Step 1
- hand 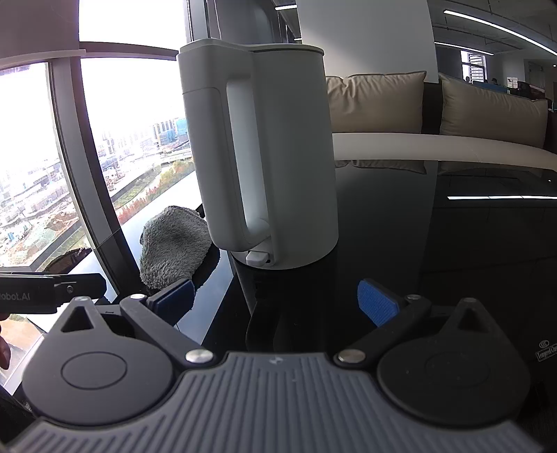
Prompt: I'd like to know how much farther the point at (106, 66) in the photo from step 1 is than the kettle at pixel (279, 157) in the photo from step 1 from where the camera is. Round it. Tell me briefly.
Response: I'd say 88 cm.

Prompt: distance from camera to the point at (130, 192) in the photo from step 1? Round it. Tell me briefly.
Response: Looks like 146 cm.

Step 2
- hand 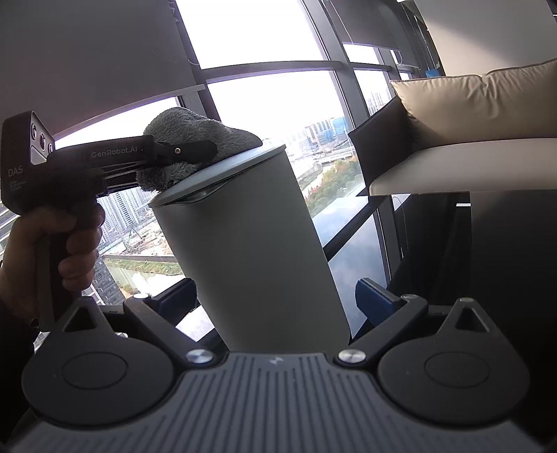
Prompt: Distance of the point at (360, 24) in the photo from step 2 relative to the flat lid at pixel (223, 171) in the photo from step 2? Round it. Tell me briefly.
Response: 329 cm

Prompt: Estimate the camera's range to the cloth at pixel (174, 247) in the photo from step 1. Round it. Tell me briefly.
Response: Roughly 32 cm.

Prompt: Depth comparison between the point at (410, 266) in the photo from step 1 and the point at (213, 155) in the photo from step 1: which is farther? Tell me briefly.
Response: It would be the point at (410, 266) in the photo from step 1.

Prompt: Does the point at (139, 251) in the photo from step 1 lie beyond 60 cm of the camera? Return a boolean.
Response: false

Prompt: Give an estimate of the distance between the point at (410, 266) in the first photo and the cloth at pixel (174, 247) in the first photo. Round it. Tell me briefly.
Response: Somewhere around 29 cm.

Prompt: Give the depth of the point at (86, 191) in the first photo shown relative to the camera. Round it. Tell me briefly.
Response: Around 101 cm.

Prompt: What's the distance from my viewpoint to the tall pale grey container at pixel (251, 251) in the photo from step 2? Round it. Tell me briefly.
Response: Somewhere near 21 cm.

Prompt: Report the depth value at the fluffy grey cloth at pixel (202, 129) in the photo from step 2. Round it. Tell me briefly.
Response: 25 cm from the camera.

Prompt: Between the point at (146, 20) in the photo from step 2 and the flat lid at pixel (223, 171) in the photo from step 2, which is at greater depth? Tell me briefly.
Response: The point at (146, 20) in the photo from step 2 is more distant.

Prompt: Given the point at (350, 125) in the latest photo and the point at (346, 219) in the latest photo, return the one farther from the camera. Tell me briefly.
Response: It would be the point at (350, 125) in the latest photo.

